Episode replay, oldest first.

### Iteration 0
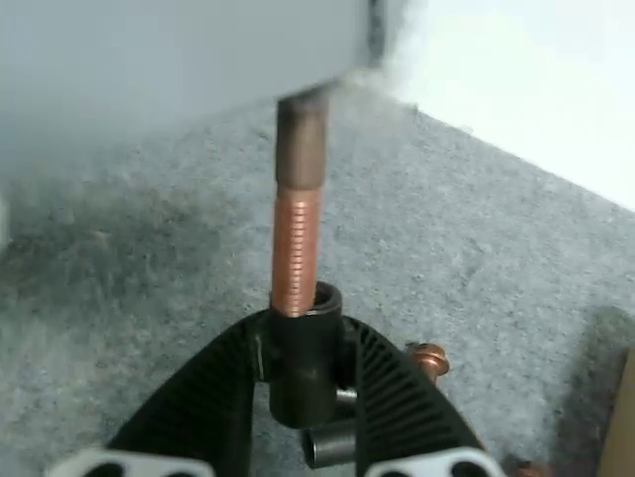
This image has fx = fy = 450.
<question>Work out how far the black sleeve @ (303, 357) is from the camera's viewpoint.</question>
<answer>approximately 10.9 cm</answer>

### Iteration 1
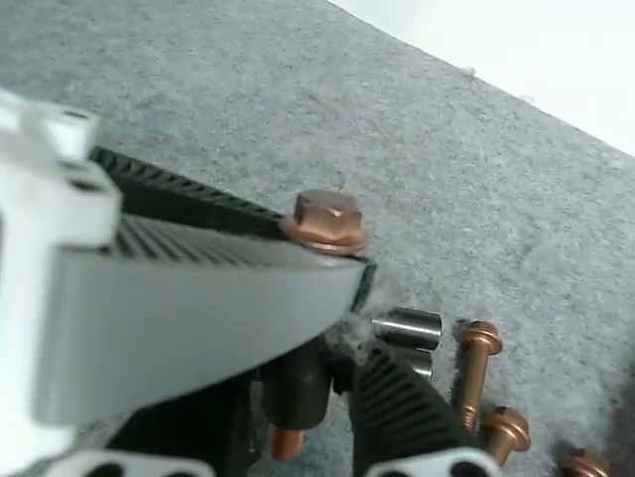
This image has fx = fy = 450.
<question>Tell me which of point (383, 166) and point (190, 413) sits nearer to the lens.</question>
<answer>point (190, 413)</answer>
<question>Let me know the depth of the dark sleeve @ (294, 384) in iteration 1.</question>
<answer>approximately 10.9 cm</answer>

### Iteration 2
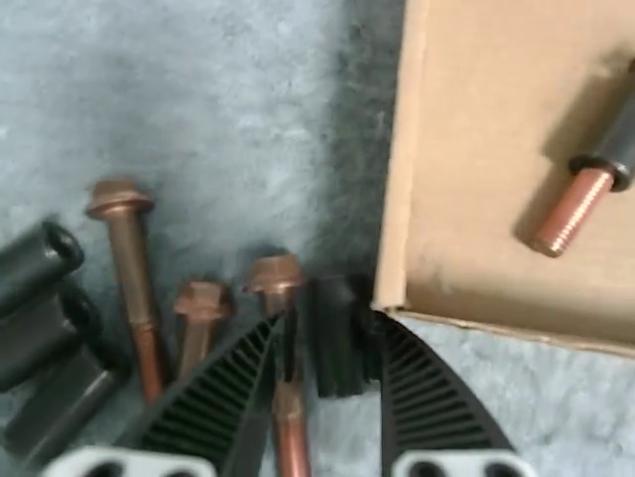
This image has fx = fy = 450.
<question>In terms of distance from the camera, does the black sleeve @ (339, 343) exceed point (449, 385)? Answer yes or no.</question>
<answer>yes</answer>
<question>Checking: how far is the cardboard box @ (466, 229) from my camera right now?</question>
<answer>approximately 14.1 cm</answer>
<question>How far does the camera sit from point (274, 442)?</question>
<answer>approximately 13.4 cm</answer>
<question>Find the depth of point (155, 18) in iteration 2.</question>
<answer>approximately 16.7 cm</answer>

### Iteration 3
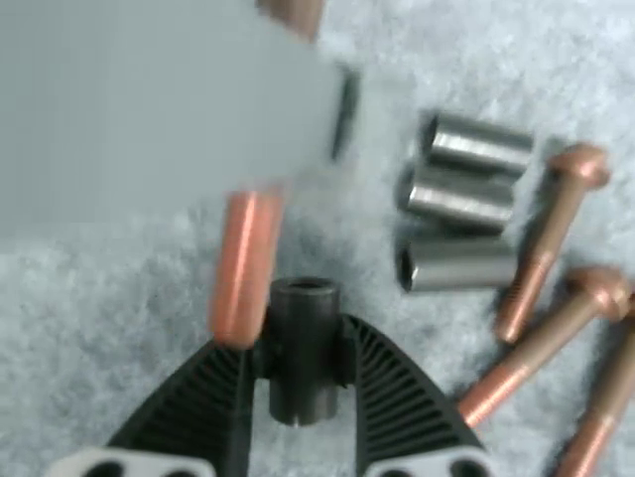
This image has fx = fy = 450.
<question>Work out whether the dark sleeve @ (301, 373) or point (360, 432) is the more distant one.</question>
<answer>the dark sleeve @ (301, 373)</answer>
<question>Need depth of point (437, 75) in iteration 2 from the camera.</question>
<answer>approximately 15.2 cm</answer>
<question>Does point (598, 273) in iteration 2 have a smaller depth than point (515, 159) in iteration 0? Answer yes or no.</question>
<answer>yes</answer>
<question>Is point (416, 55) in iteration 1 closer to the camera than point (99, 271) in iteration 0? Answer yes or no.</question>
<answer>no</answer>
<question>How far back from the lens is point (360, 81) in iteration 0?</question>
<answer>approximately 49.8 cm</answer>
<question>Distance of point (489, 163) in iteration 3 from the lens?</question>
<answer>approximately 15.0 cm</answer>
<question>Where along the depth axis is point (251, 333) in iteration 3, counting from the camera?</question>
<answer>approximately 7.7 cm</answer>
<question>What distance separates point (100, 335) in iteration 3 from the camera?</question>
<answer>approximately 13.1 cm</answer>
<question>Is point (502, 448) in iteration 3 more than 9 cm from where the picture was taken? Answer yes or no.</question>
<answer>yes</answer>
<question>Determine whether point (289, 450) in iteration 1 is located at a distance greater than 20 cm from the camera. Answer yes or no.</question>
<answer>no</answer>
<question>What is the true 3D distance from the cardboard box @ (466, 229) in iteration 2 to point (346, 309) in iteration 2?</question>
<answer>approximately 4.8 cm</answer>
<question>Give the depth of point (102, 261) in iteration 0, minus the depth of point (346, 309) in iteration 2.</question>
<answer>12.3 cm</answer>
